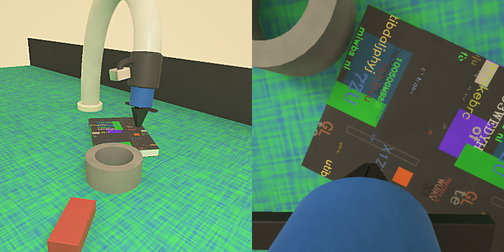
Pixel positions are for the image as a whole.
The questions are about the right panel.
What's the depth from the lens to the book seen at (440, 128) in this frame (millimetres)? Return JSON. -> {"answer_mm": 147}
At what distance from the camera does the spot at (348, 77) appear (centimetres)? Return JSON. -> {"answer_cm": 15.0}
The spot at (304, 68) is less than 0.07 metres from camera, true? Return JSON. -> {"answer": false}
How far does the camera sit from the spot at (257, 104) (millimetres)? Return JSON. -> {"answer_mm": 183}
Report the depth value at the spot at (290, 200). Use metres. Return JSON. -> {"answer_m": 0.193}
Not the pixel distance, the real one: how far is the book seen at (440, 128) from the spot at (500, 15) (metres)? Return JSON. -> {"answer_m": 0.109}
